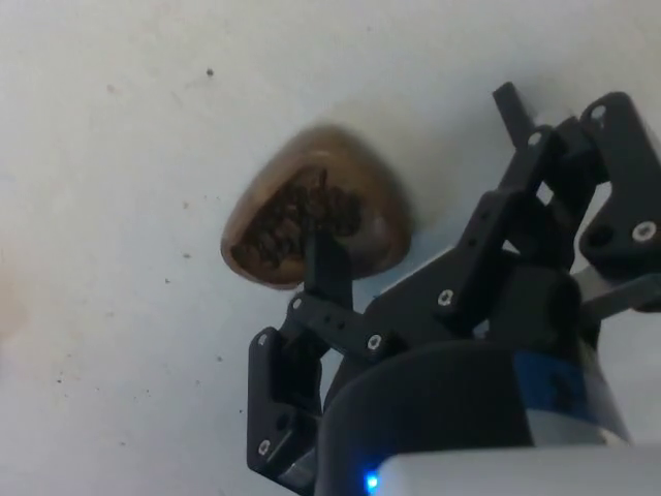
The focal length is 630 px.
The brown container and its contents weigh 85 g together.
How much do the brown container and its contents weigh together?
Together they weigh 85 g.

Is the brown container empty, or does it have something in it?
It has small dark brown pieces in it.

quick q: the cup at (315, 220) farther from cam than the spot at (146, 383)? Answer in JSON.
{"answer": false}

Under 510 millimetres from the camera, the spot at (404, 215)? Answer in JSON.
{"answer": true}

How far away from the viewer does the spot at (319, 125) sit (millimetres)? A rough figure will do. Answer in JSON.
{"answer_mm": 276}

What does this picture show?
A black robot gripper reaches over a rounded brown container holding dark pieces on a pale, speckled surface.

